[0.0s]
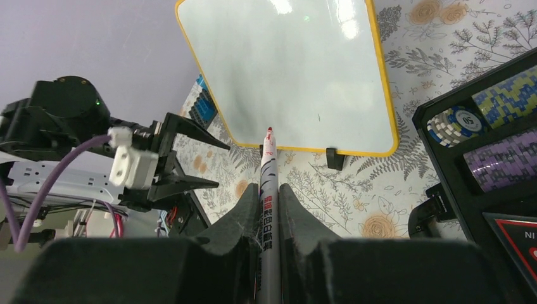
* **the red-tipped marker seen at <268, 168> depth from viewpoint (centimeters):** 15.4
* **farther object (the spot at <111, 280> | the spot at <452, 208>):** spot at <452, 208>
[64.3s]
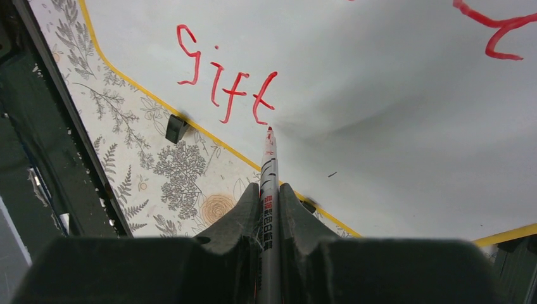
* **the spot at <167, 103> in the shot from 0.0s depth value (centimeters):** 91.3
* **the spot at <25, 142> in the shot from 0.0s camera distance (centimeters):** 33.8
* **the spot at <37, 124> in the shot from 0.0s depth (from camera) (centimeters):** 34.2
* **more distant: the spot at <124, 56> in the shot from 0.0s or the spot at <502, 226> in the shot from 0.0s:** spot at <124, 56> in the shot from 0.0s
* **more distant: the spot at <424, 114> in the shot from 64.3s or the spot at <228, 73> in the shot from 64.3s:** spot at <228, 73> in the shot from 64.3s
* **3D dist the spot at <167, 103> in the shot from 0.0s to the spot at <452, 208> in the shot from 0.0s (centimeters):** 86.3
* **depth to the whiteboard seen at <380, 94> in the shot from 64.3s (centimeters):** 14.3
